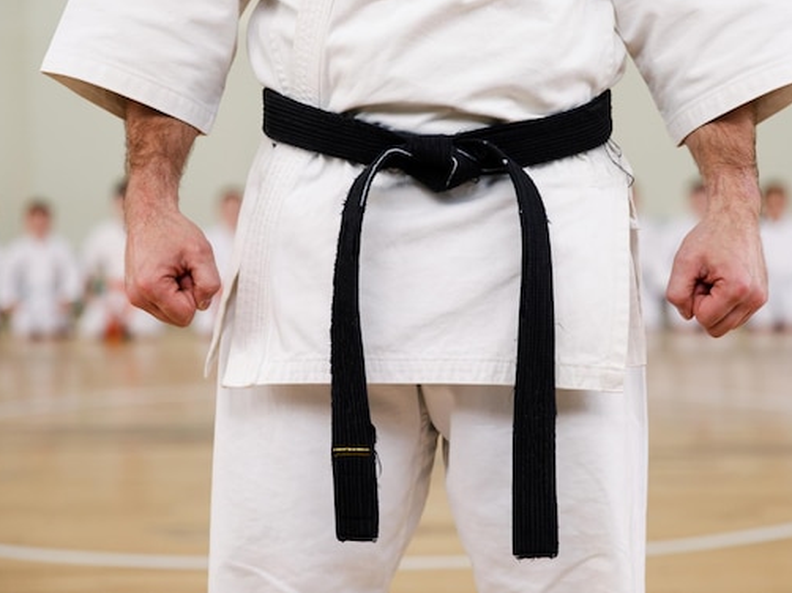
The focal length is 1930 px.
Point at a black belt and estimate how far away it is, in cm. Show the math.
Location: (532, 303)
Edges: (434, 136), (516, 555)
Apparent size = √((516 - 434)² + (555 - 136)²) = 427 px
True size ≈ 37.9 cm
Depth = focal length × true size / apparent size = 1930 × 37.9 / 427 = 171.3 cm
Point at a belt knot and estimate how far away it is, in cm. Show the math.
Location: (440, 161)
Edges: (388, 150), (488, 169)
Apparent size = √((488 - 388)² + (169 - 150)²) = 102 px
True size ≈ 9.0 cm
Depth = focal length × true size / apparent size = 1930 × 9.0 / 102 = 170.3 cm
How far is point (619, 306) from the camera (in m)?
1.722
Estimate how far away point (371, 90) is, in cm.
172.2
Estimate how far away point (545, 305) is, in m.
1.706
